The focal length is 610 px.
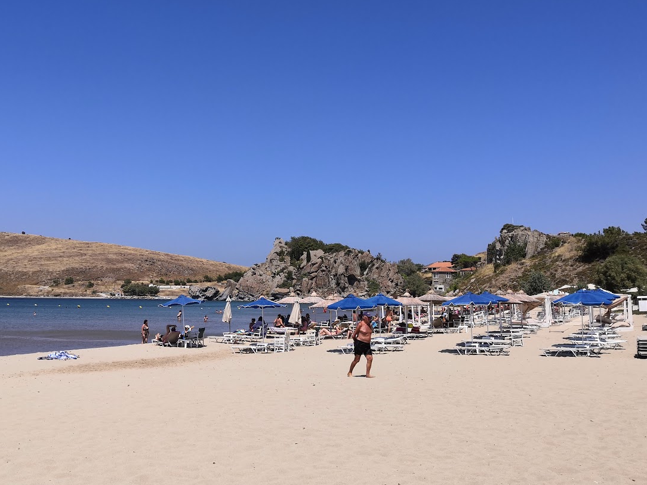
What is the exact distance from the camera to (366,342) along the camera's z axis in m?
13.9

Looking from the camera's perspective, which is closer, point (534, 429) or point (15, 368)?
point (534, 429)

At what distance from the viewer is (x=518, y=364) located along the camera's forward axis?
15733 millimetres

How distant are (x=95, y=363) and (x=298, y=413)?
11251 mm

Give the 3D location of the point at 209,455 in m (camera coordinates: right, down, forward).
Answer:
(-1.31, 2.44, 6.78)

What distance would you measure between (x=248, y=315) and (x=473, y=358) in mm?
55357

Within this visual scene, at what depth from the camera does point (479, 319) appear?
3678 centimetres

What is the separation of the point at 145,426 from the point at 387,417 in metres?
3.49

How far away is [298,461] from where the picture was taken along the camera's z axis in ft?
21.8

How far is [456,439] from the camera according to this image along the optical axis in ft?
25.2

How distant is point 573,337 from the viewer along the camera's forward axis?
19876 mm

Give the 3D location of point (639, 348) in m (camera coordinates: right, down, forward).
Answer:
(8.13, 2.78, 16.55)

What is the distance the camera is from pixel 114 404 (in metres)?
9.84

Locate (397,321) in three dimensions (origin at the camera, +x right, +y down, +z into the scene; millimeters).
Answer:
(3671, 4029, 31186)

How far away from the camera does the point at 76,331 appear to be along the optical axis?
38.1 meters

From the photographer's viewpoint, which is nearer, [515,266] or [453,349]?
[453,349]

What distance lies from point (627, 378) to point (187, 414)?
9.16m

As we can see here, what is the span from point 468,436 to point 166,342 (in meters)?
18.5

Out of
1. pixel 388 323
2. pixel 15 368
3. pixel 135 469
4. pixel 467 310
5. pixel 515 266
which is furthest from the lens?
pixel 515 266

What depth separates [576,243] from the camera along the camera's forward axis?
77239 millimetres

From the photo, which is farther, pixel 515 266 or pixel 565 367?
pixel 515 266

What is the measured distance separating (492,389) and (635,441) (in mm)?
3956

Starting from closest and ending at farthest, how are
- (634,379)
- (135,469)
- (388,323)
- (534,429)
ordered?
1. (135,469)
2. (534,429)
3. (634,379)
4. (388,323)
